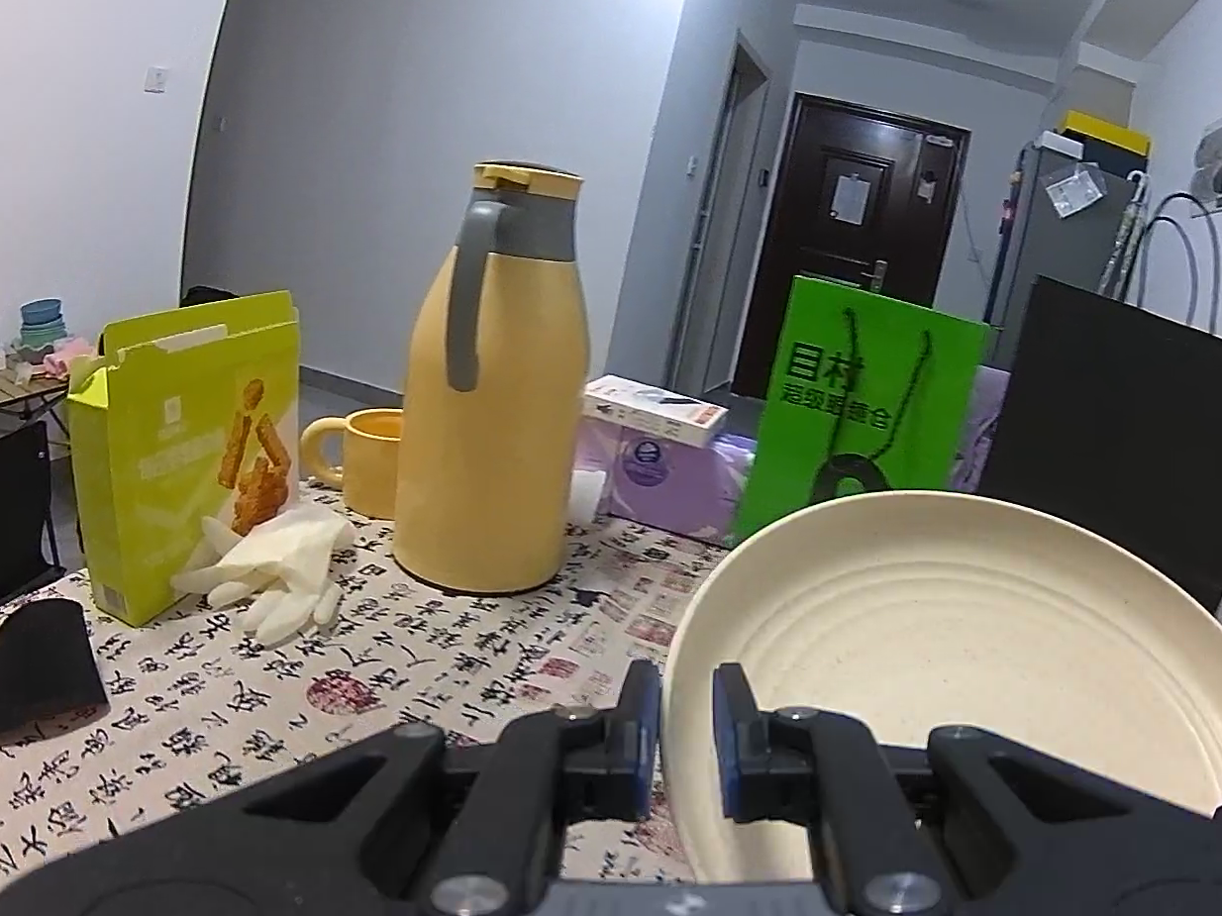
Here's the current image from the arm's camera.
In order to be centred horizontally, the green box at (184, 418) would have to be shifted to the right.
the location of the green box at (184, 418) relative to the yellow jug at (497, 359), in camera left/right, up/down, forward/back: 8 in left, 2 in down and 3 in back
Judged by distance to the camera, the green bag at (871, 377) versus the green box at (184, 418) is farther.
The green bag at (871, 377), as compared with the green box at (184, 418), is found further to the right in the image.
